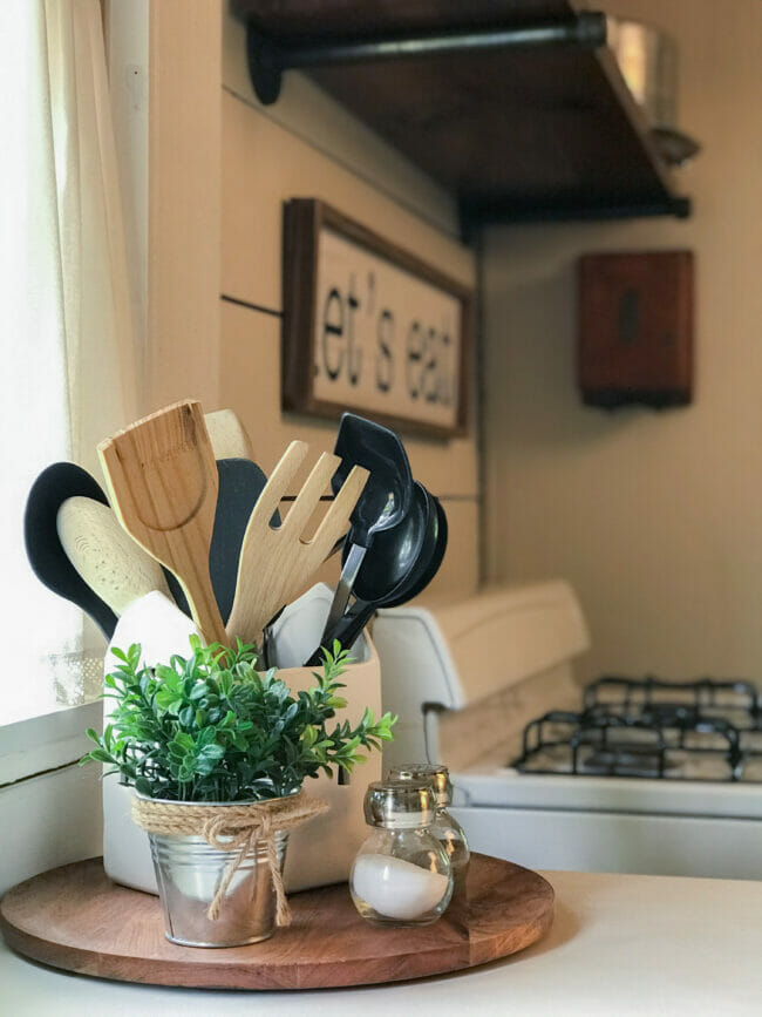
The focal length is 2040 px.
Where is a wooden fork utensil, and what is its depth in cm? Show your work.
Location: (284, 544)
Endpoints: (232, 641), (333, 455)
Span in the image = √((333 − 232)² + (641 − 455)²) = 212 px
Physical span ≈ 12.7 cm
Distance from the camera = focal length × physical span / span in the image = 2040 × 12.7 / 212 = 122.2 cm
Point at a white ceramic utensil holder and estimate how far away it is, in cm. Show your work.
Location: (345, 801)
Endpoints: (152, 893), (378, 656)
Span in the image = √((378 − 152)² + (893 − 656)²) = 327 px
Physical span ≈ 20.3 cm
Distance from the camera = focal length × physical span / span in the image = 2040 × 20.3 / 327 = 126.6 cm
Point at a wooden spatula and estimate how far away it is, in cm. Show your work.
Location: (169, 497)
Endpoints: (148, 418), (206, 641)
Span in the image = √((206 − 148)² + (641 − 418)²) = 230 px
Physical span ≈ 13.2 cm
Distance from the camera = focal length × physical span / span in the image = 2040 × 13.2 / 230 = 117.1 cm
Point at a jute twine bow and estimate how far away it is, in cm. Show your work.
Location: (233, 833)
Endpoints: (133, 814), (320, 814)
Span in the image = 320 − 133 = 187 px
Physical span ≈ 10.3 cm
Distance from the camera = focal length × physical span / span in the image = 2040 × 10.3 / 187 = 112.4 cm
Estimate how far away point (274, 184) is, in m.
1.862
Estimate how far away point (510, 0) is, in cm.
173.5
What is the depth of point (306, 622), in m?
1.339
